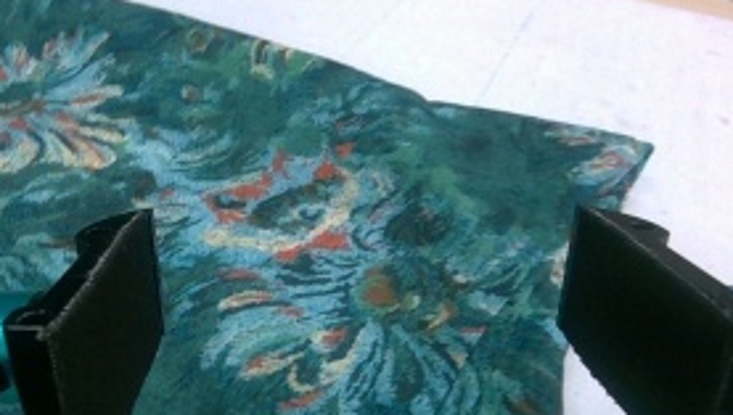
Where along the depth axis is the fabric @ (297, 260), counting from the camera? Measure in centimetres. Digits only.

17.7

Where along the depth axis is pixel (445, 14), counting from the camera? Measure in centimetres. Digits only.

33.8

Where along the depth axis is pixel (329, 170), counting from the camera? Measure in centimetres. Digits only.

21.4

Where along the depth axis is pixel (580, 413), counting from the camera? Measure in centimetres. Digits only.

16.0

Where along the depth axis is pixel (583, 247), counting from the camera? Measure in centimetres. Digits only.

10.5

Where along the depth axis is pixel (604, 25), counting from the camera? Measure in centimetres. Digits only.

33.7

